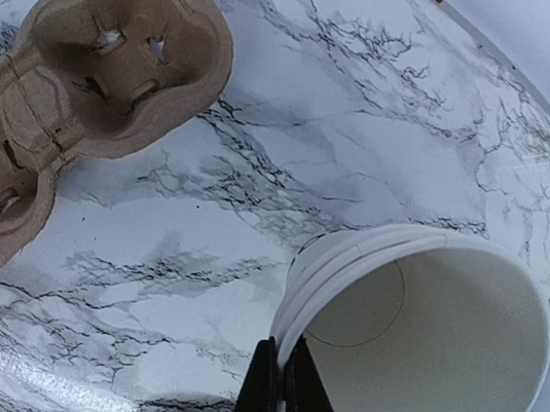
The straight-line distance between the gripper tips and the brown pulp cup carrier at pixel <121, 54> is 18.8 centimeters.
